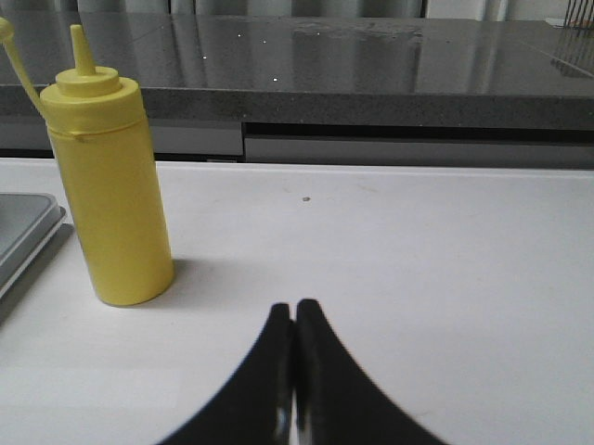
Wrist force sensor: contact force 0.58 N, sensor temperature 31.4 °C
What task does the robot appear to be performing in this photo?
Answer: The task is not clear from this photo, although the gripper appears to be positioned over a largely empty white surface.
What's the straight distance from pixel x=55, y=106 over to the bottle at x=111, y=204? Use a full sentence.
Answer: The actual distance between pixel x=55, y=106 and the bottle at x=111, y=204 is close to 2.7 in.
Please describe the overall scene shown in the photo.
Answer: The photo shows a white work surface with a yellow squeeze bottle standing on the left, beside the edge of a grey object. A dark, glossy surface runs across the back, and a dark pointed shape, possibly part of the gripper, enters from the bottom of the frame.
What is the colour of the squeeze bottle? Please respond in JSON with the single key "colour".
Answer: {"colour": "yellow"}
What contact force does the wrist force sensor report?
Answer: 0.58 N
